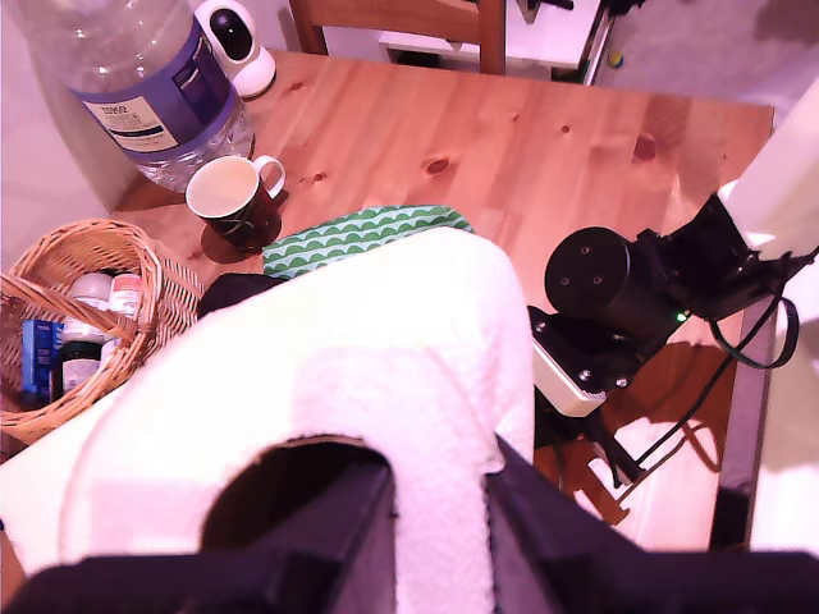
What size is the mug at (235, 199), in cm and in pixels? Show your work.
Actual size ≈ 9.7 cm
Edges: (235, 156), (235, 246)
Size in pixels = 246 - 156 = 90 px
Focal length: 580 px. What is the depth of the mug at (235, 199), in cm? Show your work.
Depth = focal length · actual size / size in pixels = 580 · 9.7 / 90 = 62.5 cm
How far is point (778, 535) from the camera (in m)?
0.45
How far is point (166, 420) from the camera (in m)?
0.10
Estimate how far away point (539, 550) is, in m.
0.08
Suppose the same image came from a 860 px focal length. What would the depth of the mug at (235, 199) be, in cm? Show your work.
Depth = focal length · actual size / size in pixels = 860 · 9.7 / 90 = 92.7 cm
